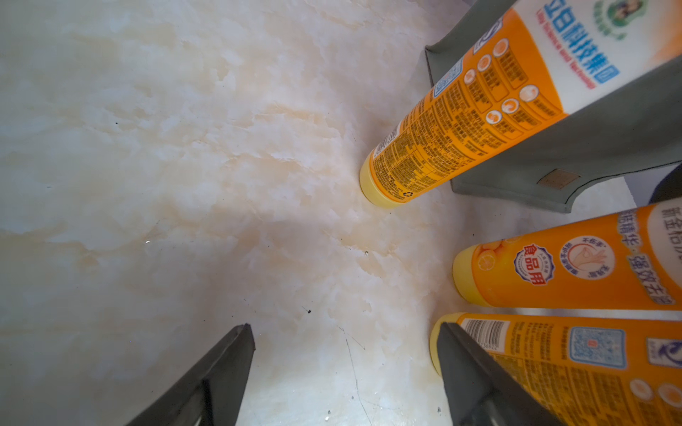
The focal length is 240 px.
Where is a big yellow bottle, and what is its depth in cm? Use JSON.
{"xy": [559, 52], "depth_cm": 8.9}
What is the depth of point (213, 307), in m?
0.143
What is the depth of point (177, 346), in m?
0.131
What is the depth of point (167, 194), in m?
0.151
